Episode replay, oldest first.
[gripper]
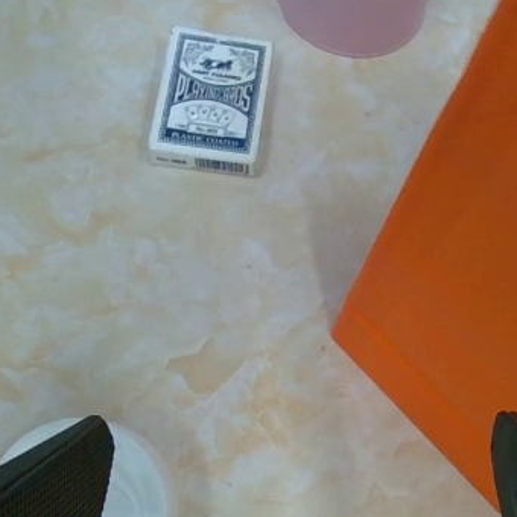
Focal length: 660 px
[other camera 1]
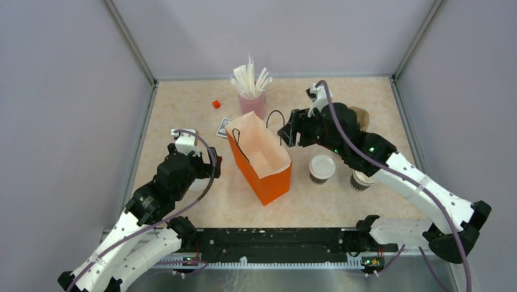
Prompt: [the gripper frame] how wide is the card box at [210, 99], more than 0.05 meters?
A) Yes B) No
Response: A

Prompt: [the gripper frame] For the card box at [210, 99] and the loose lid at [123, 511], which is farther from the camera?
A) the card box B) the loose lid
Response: A

